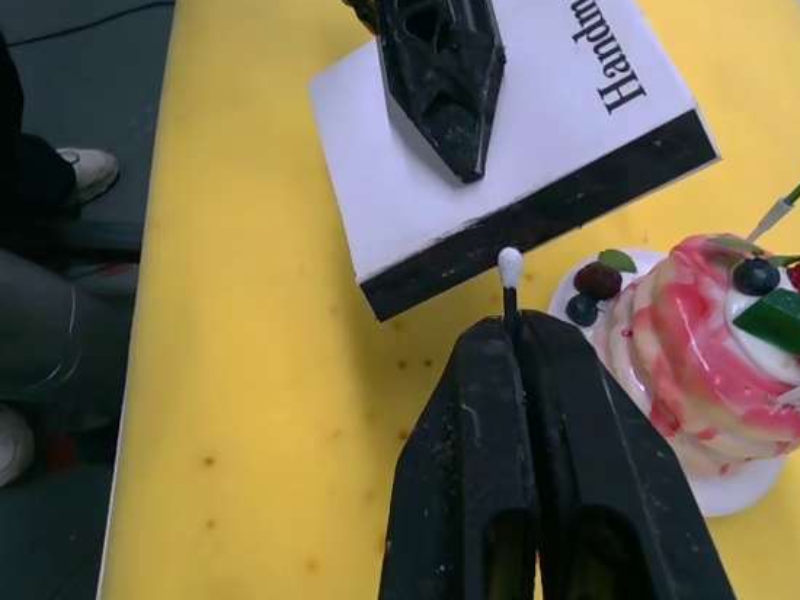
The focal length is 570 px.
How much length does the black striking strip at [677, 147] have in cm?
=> 8.2 centimeters.
